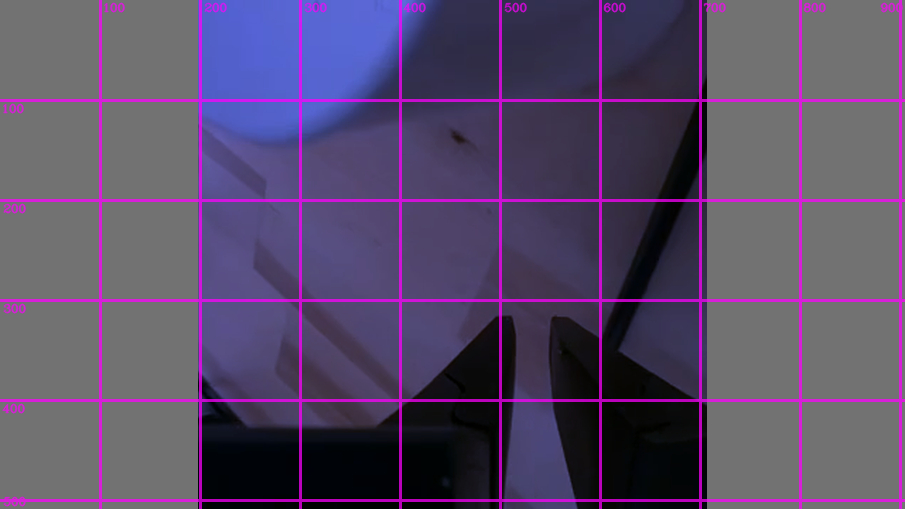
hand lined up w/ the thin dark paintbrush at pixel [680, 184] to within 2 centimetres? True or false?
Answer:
False.
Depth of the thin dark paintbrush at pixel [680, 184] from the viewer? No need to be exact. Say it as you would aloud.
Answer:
Ten centimetres.
